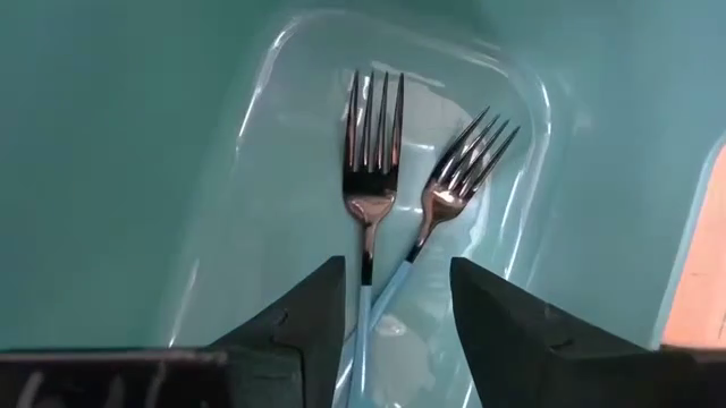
Does the spot at <116, 168> lie farther from the camera than the spot at <684, 305>?
=> Nope.
Distance of the spot at <85, 122> from the lens, in cm? Just the number.
=> 12
what is distance between the spot at <684, 305> and the spot at <435, 91>
Use cm. Just the number.
=> 17
Let me know the depth of the spot at <224, 295>. Use cm. Just the number.
=> 17
What is the depth value of the spot at <300, 51>, in cm? Just the number.
=> 17
Need depth of the spot at <243, 135> from the camera. Use cm. Just the number.
=> 17
Find the depth of the spot at <435, 91>. Use cm. Just the number.
=> 18
